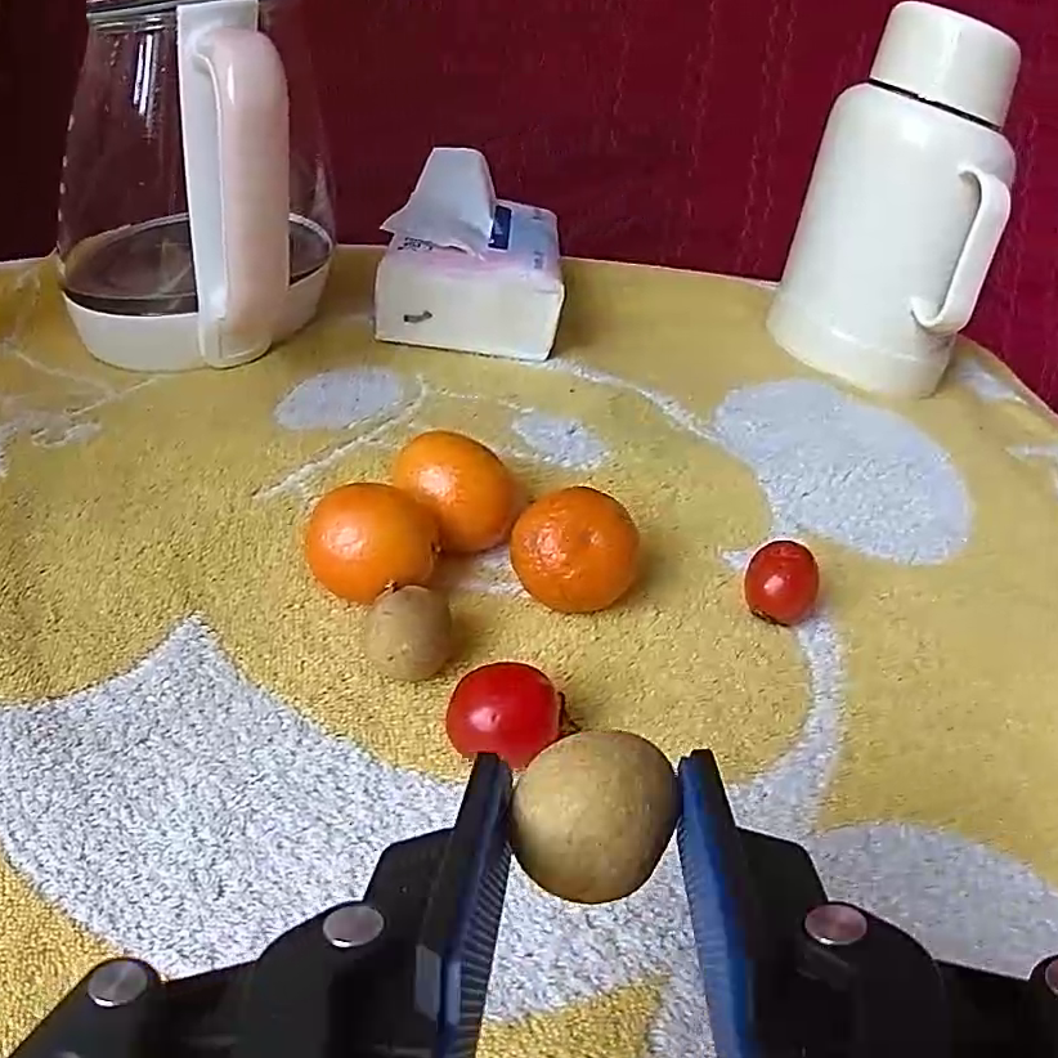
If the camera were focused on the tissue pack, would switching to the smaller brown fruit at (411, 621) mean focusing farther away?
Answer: no
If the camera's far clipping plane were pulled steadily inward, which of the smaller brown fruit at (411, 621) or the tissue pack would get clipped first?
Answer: the tissue pack
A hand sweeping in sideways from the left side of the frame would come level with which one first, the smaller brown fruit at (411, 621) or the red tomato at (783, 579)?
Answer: the smaller brown fruit
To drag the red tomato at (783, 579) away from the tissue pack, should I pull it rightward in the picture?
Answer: yes
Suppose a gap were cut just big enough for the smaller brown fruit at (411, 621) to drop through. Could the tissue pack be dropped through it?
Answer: no
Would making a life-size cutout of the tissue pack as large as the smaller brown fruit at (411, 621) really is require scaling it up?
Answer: no
